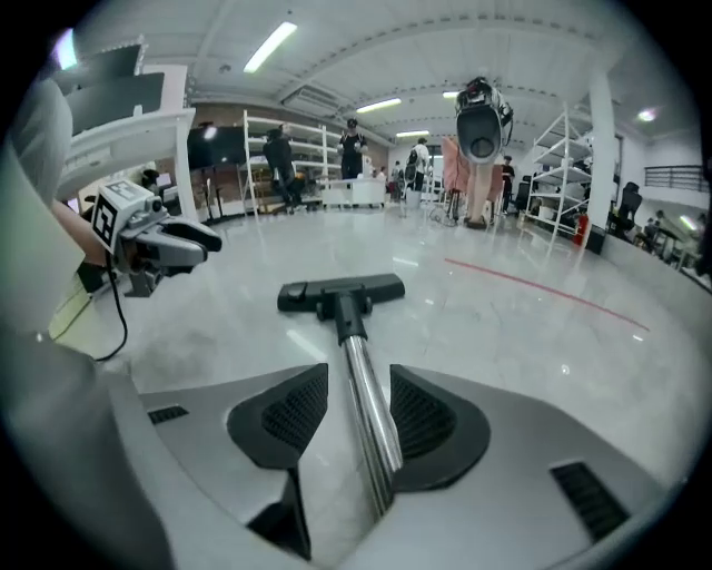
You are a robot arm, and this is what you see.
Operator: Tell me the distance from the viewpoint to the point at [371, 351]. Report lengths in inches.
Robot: 9.0
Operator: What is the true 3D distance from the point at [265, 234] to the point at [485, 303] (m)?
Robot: 1.185
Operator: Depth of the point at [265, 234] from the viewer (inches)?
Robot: 39.4
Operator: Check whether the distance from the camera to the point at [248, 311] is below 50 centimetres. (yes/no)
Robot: Yes
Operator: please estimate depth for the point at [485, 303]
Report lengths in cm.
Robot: 31.2
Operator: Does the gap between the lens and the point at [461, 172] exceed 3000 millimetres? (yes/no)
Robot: No
